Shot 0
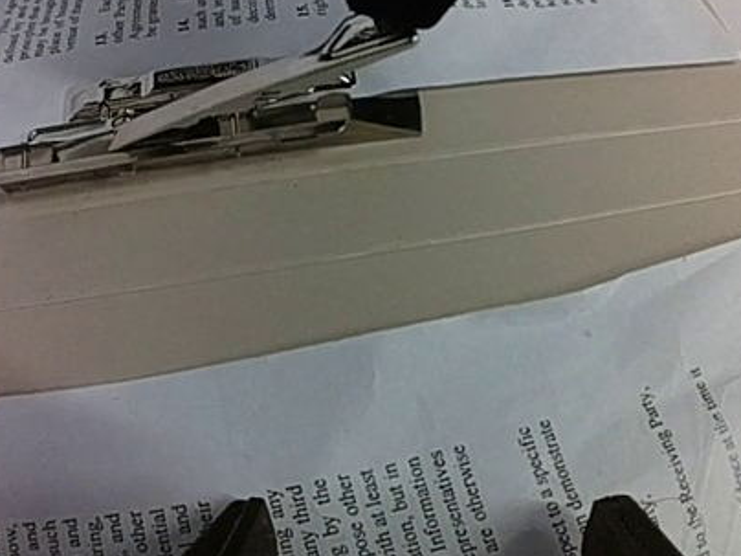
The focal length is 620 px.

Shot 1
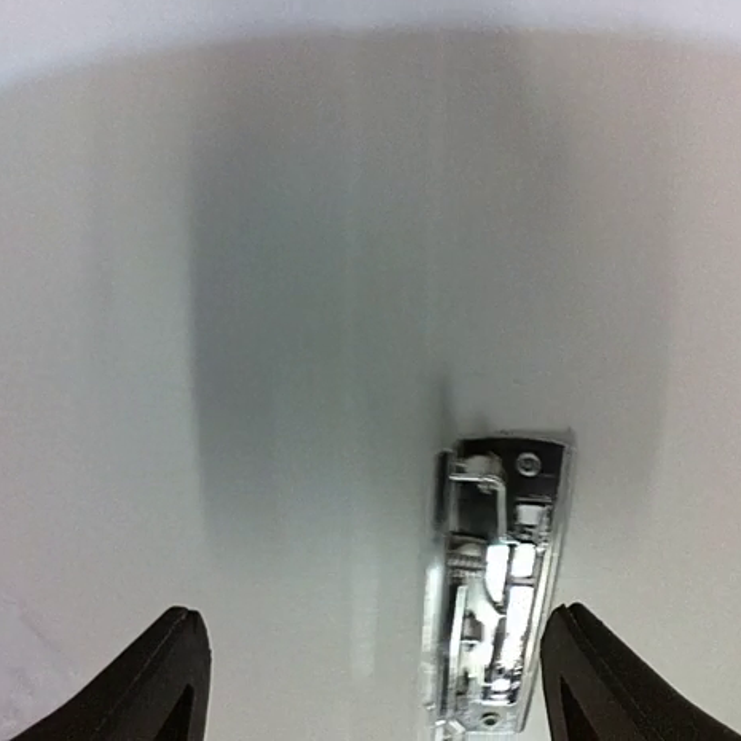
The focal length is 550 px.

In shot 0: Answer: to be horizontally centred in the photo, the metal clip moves right.
